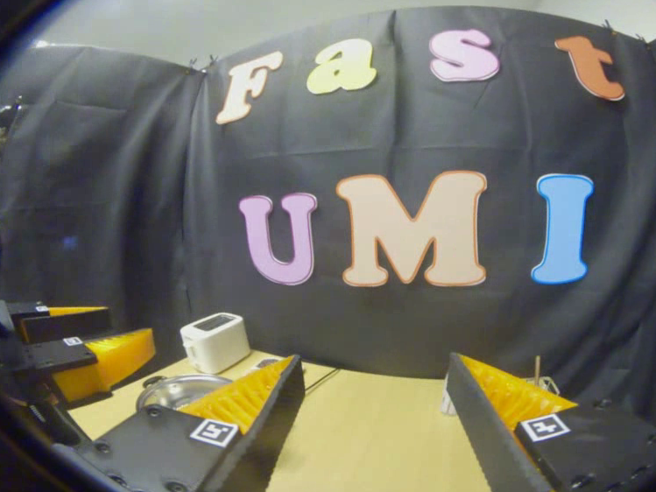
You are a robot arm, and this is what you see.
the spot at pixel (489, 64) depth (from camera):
49.4 cm
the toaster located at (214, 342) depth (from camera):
78.6 cm
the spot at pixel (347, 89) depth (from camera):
67.7 cm
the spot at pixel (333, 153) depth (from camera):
72.1 cm
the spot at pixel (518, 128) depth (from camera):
49.6 cm
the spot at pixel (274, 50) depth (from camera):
76.2 cm
